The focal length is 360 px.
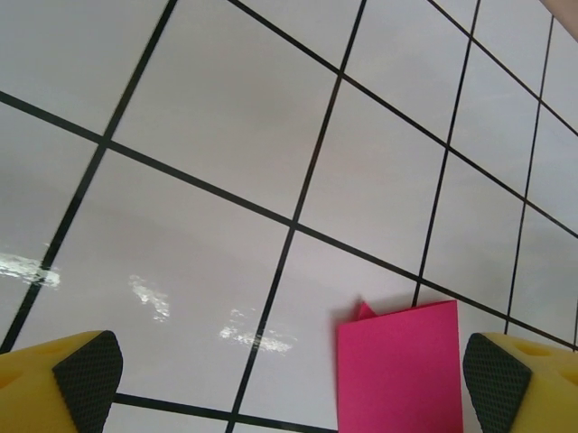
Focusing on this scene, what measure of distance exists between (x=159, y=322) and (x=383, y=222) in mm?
141

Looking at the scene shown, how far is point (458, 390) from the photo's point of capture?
0.23 m

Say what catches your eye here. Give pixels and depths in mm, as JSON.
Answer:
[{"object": "paper", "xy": [397, 370], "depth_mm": 212}]

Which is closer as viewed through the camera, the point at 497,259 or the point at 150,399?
the point at 150,399

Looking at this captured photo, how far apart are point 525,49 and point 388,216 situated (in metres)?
0.23

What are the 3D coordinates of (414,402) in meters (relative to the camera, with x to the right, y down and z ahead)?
(0.077, 0.112, 0.215)

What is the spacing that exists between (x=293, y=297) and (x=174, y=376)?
6.9 centimetres

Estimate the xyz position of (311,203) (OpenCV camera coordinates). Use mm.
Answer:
(13, -9, 201)

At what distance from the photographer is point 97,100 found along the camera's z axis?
0.16 m

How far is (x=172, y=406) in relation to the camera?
0.16 meters

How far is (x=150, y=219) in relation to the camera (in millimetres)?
162

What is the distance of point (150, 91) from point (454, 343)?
0.23 metres

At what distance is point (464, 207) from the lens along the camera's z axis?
26.2 cm

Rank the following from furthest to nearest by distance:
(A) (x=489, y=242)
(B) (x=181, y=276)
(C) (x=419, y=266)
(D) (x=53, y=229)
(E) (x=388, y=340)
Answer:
(A) (x=489, y=242) → (C) (x=419, y=266) → (E) (x=388, y=340) → (B) (x=181, y=276) → (D) (x=53, y=229)

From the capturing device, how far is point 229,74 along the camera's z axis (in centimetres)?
18.5

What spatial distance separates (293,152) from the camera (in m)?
0.20

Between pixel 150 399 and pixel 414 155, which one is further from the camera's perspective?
pixel 414 155

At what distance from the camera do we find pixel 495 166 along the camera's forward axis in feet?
0.93
